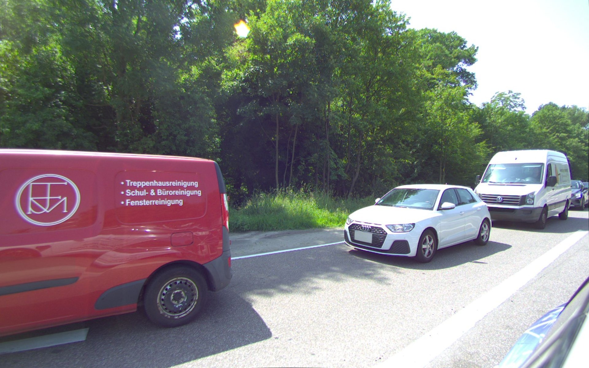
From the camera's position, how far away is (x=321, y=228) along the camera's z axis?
954 centimetres

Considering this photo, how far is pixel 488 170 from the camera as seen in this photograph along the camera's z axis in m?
11.2

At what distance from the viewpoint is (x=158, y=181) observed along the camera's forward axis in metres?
3.16

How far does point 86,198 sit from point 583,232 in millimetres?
11747

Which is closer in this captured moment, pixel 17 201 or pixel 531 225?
pixel 17 201

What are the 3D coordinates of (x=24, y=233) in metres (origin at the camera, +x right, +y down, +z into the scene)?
(-2.24, 0.43, 2.57)

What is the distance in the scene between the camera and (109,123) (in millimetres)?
11630

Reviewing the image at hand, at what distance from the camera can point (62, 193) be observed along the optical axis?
2733 mm

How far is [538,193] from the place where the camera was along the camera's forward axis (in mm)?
9260

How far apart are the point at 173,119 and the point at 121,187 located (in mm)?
9090

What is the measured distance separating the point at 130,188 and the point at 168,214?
44cm

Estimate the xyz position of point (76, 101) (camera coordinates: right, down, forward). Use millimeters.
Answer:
(-7005, -2469, 9956)

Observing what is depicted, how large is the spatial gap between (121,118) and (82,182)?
391 inches

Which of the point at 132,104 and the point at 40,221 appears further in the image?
the point at 132,104

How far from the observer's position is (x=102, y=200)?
9.44 ft

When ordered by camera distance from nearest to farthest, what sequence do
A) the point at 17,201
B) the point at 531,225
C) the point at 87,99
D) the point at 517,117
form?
the point at 17,201 → the point at 531,225 → the point at 87,99 → the point at 517,117

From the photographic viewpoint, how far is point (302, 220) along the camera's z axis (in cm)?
988

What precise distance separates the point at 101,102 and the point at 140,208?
1016cm

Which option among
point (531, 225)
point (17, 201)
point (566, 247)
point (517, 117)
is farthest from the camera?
point (517, 117)

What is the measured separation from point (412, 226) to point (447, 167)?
116ft

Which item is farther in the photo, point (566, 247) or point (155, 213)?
point (566, 247)

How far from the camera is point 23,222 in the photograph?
2580 millimetres

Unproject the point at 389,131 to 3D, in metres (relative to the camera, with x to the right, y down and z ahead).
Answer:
(7.13, -3.41, 21.97)
